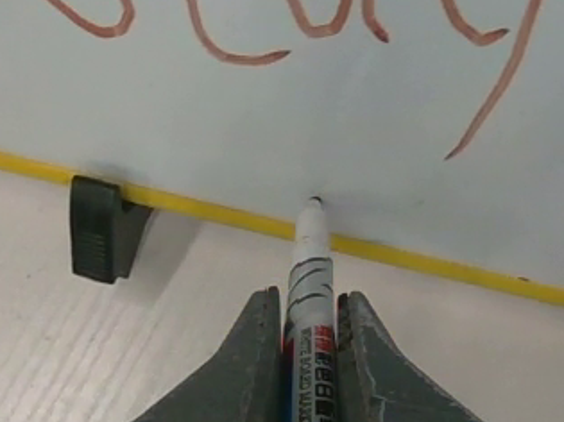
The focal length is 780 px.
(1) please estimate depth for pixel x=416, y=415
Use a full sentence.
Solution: Pixel x=416, y=415 lies at roughly 85 mm from the camera.
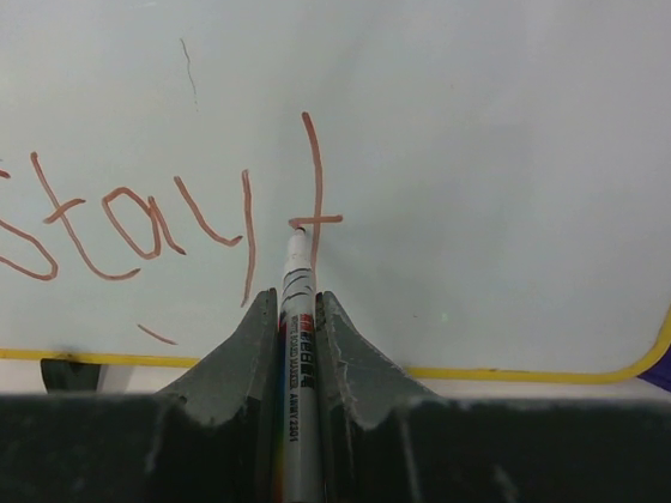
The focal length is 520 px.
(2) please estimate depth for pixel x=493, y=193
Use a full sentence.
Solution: Pixel x=493, y=193 lies at roughly 210 mm from the camera.
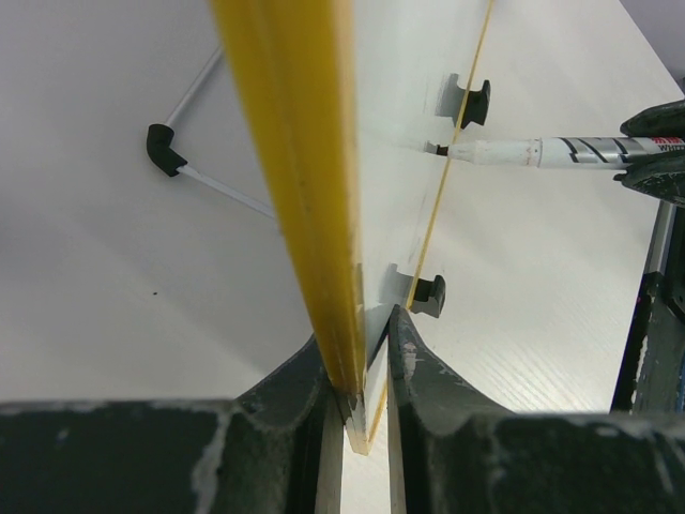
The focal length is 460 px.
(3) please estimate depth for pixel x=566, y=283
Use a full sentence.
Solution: Pixel x=566, y=283 lies at roughly 340 mm from the camera.
